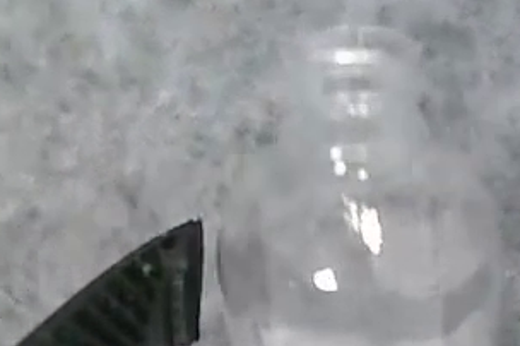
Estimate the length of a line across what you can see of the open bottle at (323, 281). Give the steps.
True size: about 5.2 cm
Edges: (219, 281), (500, 281)
Size in the image = 500 - 219 = 281 px
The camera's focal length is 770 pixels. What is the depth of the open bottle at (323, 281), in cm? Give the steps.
Depth = focal length * true size / size in the image = 770 * 5.2 / 281 = 14.2 cm
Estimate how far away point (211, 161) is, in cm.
13.2
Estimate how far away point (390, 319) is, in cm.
13.4
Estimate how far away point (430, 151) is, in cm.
13.3
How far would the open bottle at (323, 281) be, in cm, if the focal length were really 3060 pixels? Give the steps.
Depth = focal length * true size / size in the image = 3060 * 5.2 / 281 = 56.6 cm
